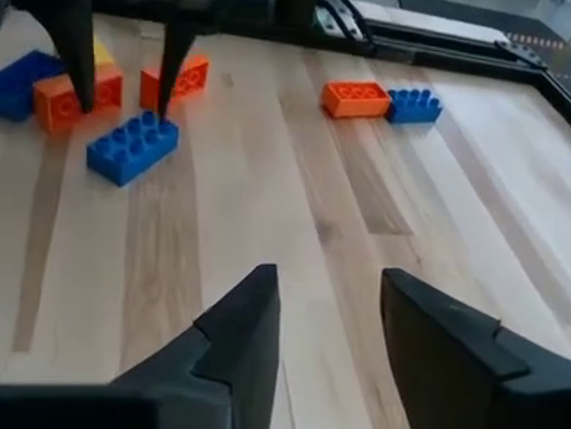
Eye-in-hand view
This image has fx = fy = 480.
point <325, 140> further than 40 inches from cam
Answer:
no
What's the depth of the orange block at <55, 106> in this frame (inches)? Tell me briefly.
Answer:
Depth: 13.8 inches.
Depth check: which is nearer the camera, point <493, 265> or point <182, 41>? Tell me briefly.
Answer:
Point <182, 41> is nearer.
Distance of point <85, 360> from the lens (inches)? Tell me briefly.
Answer:
9.8 inches.
Checking: how far is point <128, 335> from my camera right now (inches)? Tell me briefly.
Answer:
Close to 10.4 inches.
Tell me how far into the scene point <38, 335> sits, measured from the camera. Answer in inches. Tell me briefly.
Answer:
It's 9.9 inches away.
please estimate depth for point <2, 313>
Answer in inches. Tell me briefly.
Answer:
Roughly 10.0 inches from the viewpoint.
